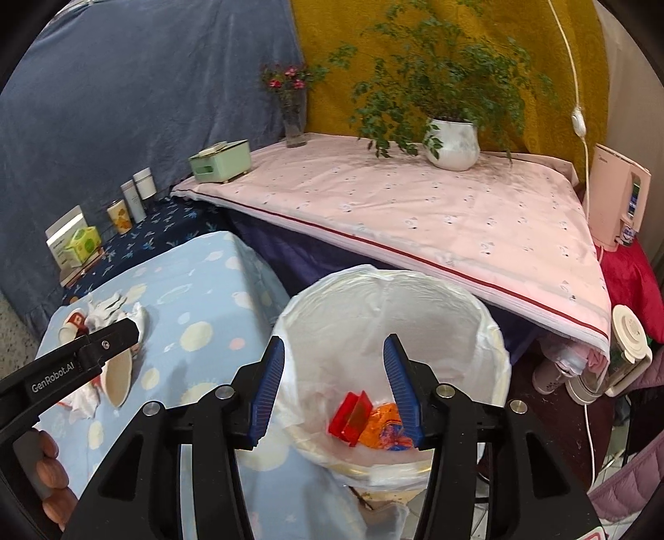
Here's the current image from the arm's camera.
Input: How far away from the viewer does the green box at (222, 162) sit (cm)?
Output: Looks like 68 cm.
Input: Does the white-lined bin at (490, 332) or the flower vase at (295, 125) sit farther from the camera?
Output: My answer is the flower vase.
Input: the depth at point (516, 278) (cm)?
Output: 26 cm, roughly.
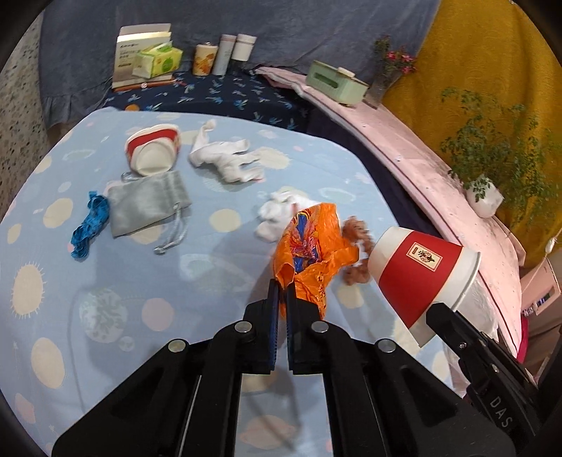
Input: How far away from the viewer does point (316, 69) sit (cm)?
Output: Looks like 60 cm.
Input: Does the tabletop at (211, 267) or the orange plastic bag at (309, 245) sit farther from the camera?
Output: My answer is the tabletop.
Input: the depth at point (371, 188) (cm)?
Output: 40 cm, roughly.
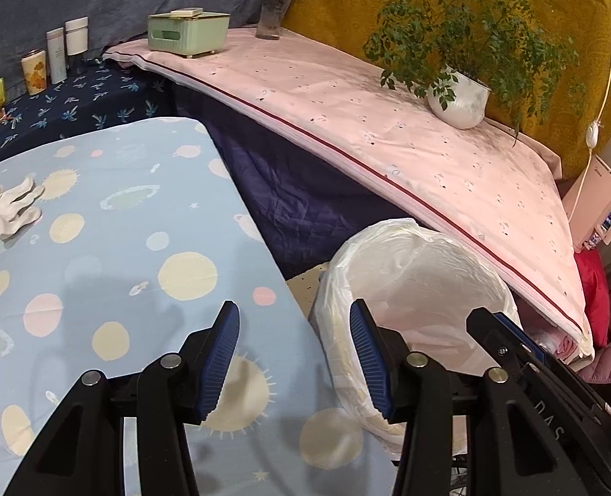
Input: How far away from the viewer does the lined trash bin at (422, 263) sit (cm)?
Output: Looks like 35 cm.
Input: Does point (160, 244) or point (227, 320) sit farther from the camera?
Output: My answer is point (160, 244).
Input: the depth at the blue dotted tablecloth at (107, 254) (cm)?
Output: 23 cm, roughly.
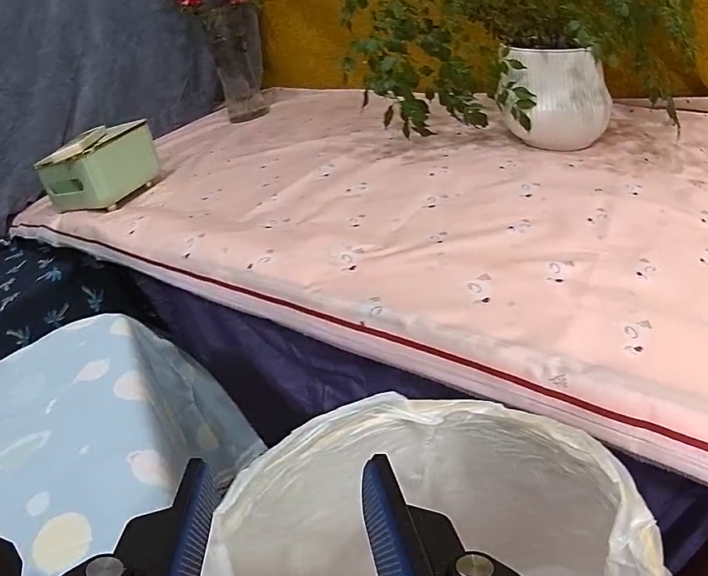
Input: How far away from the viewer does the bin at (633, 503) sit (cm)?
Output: Looks like 22 cm.
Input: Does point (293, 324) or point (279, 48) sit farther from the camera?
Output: My answer is point (279, 48).
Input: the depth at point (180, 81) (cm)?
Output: 118 cm, roughly.
